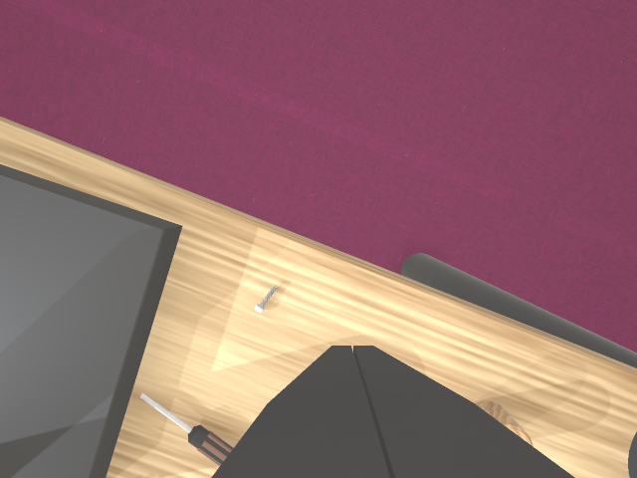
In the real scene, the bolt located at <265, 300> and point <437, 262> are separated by 58.2 centimetres, point to point.
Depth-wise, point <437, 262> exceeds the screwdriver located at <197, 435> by 51.0 centimetres.
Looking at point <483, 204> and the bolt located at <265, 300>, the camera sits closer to the bolt located at <265, 300>.
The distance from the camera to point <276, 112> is 83.3 centimetres.
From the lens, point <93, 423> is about 20.2 centimetres away.
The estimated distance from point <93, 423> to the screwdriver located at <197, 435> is 5.8 centimetres.
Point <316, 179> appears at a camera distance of 84.9 centimetres.
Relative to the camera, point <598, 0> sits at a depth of 80.9 centimetres.
